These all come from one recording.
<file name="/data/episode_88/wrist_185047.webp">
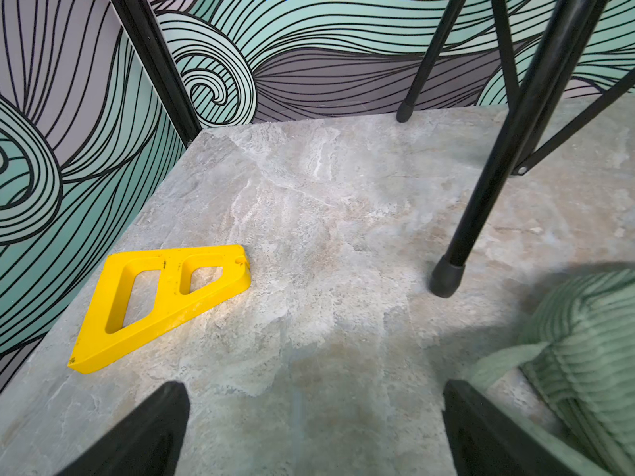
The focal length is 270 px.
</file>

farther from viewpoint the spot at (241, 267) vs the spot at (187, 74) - the spot at (187, 74)
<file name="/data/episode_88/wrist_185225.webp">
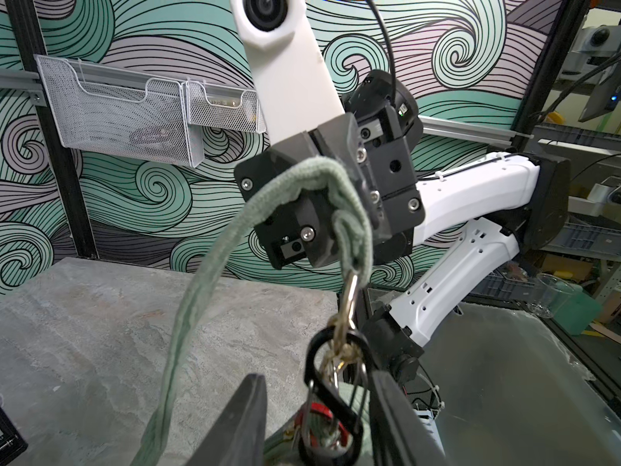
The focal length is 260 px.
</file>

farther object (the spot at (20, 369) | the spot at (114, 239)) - the spot at (114, 239)
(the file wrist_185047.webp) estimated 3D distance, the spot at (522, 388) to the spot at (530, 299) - 6.0 cm
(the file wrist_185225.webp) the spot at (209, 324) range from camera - 55.4 cm
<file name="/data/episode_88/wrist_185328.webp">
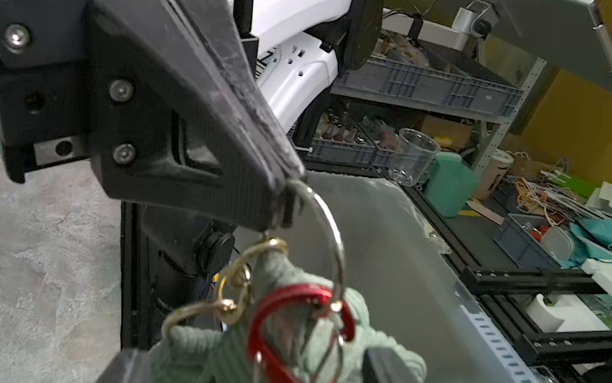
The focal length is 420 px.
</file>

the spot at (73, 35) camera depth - 11.7 cm
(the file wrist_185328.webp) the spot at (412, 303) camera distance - 64.7 cm
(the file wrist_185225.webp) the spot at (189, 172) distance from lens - 65.5 cm
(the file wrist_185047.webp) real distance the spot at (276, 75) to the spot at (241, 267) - 29.8 cm
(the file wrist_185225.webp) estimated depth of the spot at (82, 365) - 44.7 cm
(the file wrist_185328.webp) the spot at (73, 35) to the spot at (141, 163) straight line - 4.5 cm
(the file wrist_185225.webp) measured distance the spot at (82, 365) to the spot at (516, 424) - 75.1 cm
